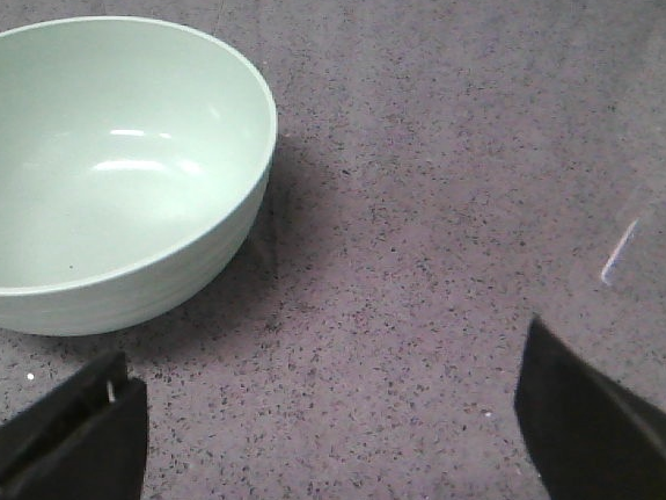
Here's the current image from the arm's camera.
Does the TCP fall short of the bowl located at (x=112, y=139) after 19cm along its heading? (yes/no)
yes
What's the horizontal offset of the bowl from the tool tip in this view? Tell me briefly.
Roughly 13.6cm to the left.
